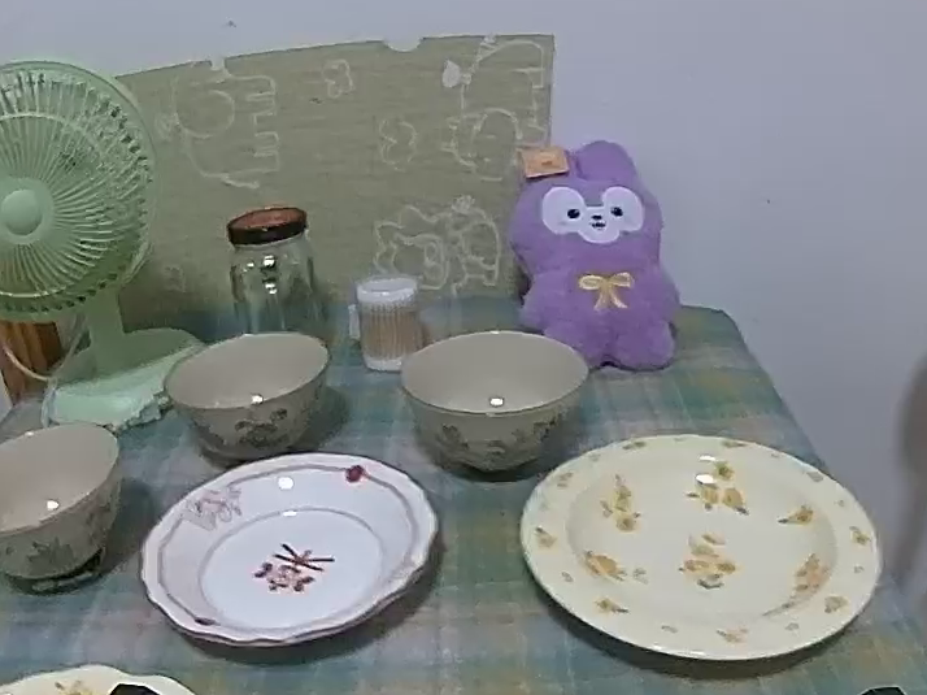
(1) Verify: width of the purple plush toy > 20 centimetres? Write 1 for yes and 0 for no.
Solution: 0
(2) Which one is less deep in the scene, the purple plush toy or the plate at pixel (x=680, y=546)?
Solution: the plate
